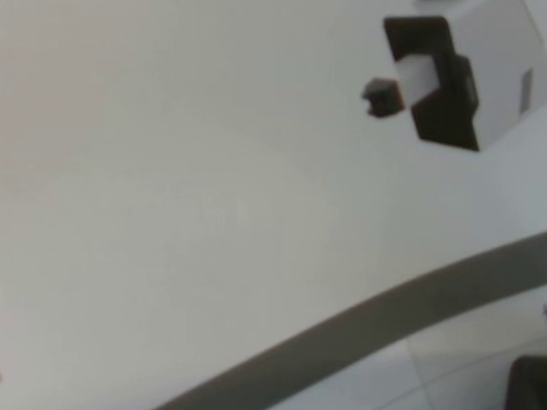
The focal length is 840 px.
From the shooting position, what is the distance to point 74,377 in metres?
0.099

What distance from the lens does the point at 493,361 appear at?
11.4 centimetres

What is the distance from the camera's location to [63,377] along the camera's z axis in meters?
0.099

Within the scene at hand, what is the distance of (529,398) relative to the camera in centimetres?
10.3
